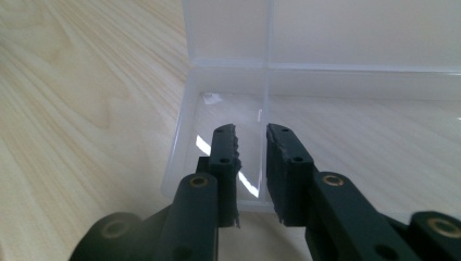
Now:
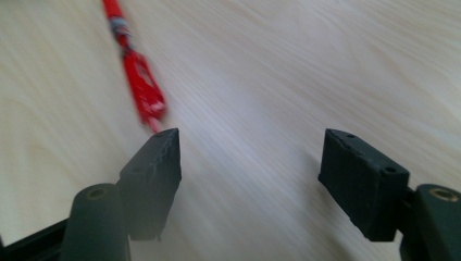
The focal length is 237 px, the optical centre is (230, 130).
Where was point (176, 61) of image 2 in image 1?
out of view
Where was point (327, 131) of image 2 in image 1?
on the gripper
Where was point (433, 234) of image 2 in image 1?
on the gripper
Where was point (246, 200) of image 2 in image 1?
out of view
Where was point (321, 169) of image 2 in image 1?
on the gripper
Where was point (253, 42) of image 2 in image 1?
out of view
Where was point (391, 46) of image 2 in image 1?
out of view
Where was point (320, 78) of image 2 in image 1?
out of view
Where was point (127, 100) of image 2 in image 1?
out of view
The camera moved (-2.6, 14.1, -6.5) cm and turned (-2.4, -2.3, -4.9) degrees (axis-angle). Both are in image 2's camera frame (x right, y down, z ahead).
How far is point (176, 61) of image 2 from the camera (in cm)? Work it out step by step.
In image 1: out of view, so can't triangulate
Depth ≈ 14.9 cm
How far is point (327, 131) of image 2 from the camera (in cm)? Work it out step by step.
In image 1: it moves with the camera, so can't triangulate
Depth ≈ 9.0 cm
